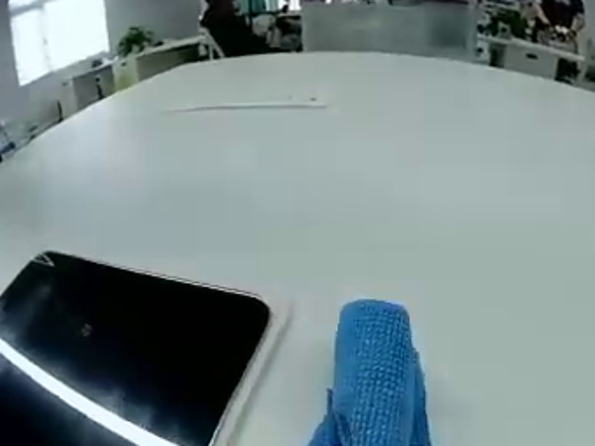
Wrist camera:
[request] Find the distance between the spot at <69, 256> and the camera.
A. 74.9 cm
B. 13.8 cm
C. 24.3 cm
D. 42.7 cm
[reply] C. 24.3 cm
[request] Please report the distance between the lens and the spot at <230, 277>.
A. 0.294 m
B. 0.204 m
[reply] B. 0.204 m
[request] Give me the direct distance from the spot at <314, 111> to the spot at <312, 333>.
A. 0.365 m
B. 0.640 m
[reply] A. 0.365 m
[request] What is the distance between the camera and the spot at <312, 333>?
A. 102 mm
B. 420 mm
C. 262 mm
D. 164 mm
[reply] D. 164 mm
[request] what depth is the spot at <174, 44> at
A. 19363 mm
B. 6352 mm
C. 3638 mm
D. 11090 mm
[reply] C. 3638 mm
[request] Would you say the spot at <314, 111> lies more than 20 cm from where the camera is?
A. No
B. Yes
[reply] B. Yes
